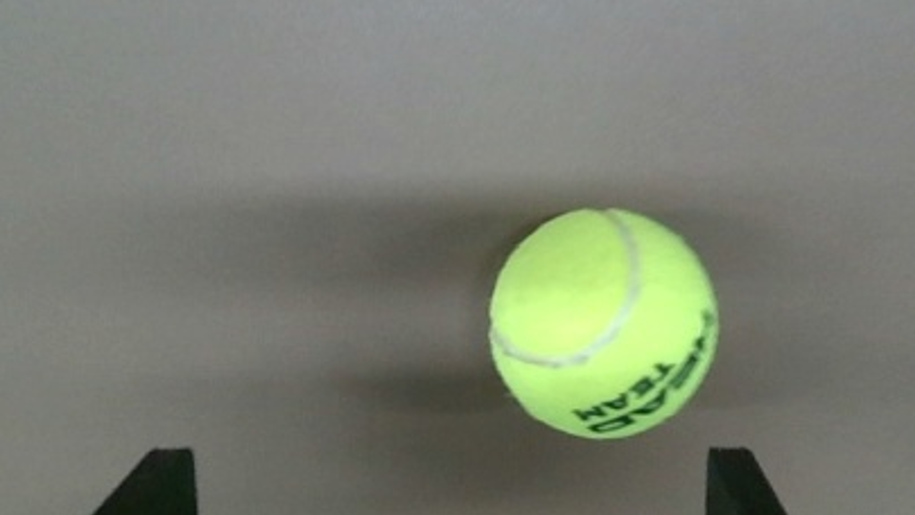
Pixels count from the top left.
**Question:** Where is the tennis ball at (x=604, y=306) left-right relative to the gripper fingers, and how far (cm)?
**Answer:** right 3.0 centimeters

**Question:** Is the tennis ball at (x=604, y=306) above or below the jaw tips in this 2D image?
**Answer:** above

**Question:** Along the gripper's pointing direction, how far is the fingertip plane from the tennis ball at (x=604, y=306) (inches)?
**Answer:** 0.8 inches

